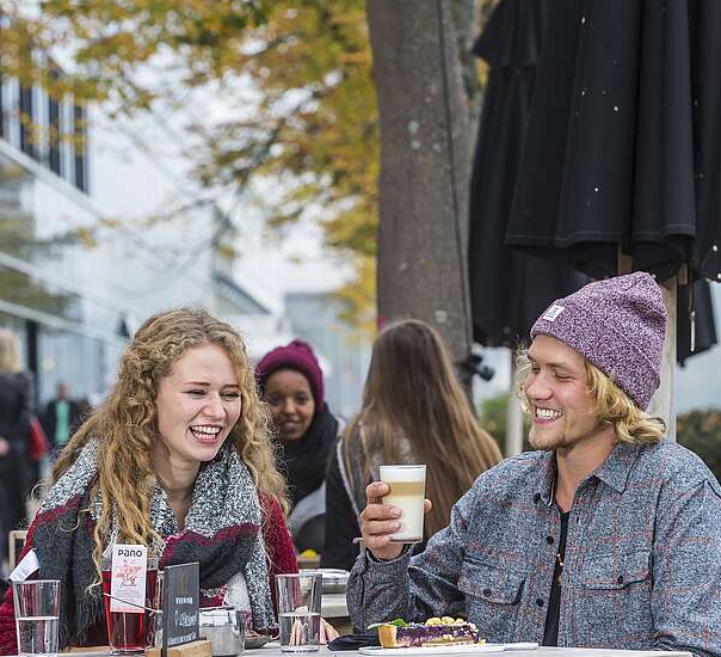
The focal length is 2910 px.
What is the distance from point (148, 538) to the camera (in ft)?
24.8

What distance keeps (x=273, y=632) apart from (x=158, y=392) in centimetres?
75

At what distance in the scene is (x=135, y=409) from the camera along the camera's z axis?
795cm

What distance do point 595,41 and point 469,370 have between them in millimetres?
5777

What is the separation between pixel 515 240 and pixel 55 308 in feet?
134

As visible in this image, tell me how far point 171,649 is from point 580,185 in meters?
3.65

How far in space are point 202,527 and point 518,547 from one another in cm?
89

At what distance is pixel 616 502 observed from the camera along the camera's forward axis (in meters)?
6.97

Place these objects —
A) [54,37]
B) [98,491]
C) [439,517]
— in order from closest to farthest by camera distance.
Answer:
1. [98,491]
2. [439,517]
3. [54,37]

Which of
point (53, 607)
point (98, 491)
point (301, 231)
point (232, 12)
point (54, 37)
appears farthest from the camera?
point (301, 231)

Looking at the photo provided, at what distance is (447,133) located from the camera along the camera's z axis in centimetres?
1501

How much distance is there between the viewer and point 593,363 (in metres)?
7.10

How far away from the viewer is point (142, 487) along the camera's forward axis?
7727mm

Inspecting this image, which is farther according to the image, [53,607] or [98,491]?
[98,491]

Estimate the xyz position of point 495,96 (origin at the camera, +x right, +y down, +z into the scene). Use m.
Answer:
(0.66, -1.13, 14.12)

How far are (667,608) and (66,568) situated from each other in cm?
177

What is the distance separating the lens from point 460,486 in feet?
34.7

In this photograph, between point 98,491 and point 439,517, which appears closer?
point 98,491

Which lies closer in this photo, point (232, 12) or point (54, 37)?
point (232, 12)

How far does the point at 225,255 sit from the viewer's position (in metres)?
39.1

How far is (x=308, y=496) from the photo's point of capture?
13.4 meters

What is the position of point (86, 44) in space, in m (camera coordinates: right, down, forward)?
(-2.57, -2.66, 27.31)

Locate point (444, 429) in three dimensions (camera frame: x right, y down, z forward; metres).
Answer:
(0.31, 0.38, 10.87)
